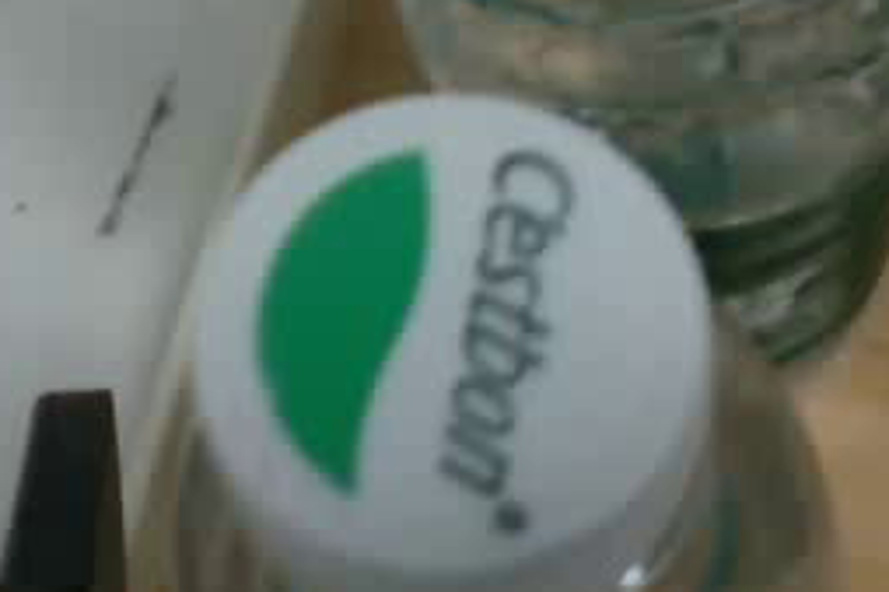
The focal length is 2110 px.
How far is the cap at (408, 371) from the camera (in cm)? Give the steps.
True span ≈ 3.1 cm
Edges: (197, 371), (712, 371)
Span in pixels = 712 - 197 = 515 px
Distance = focal length * true span / span in pixels = 2110 * 3.1 / 515 = 12.7 cm
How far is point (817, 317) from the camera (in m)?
0.263
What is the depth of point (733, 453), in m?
0.164
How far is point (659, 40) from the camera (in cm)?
19.6
